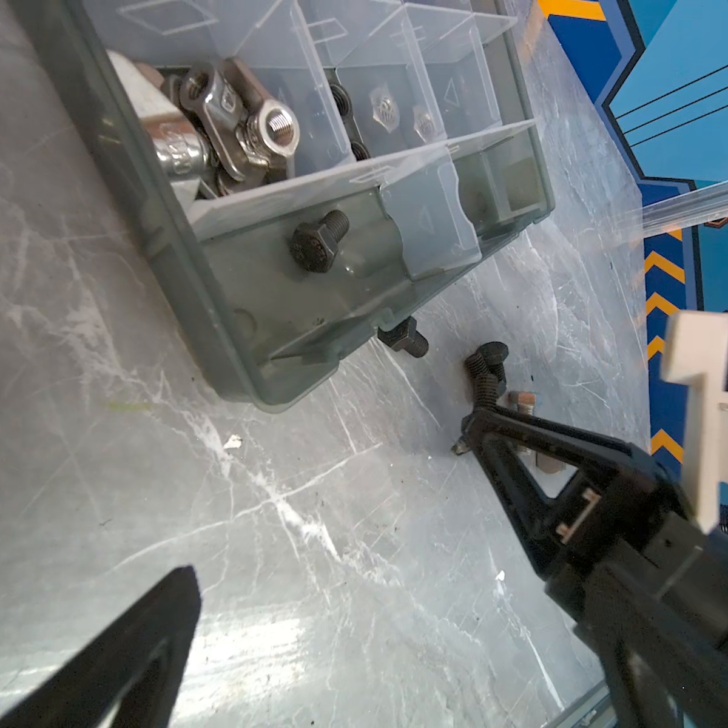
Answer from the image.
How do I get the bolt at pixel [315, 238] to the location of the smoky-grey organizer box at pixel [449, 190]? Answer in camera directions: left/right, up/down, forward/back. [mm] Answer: Right by 68 mm; up by 34 mm; forward by 32 mm
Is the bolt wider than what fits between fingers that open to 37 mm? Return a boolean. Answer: False
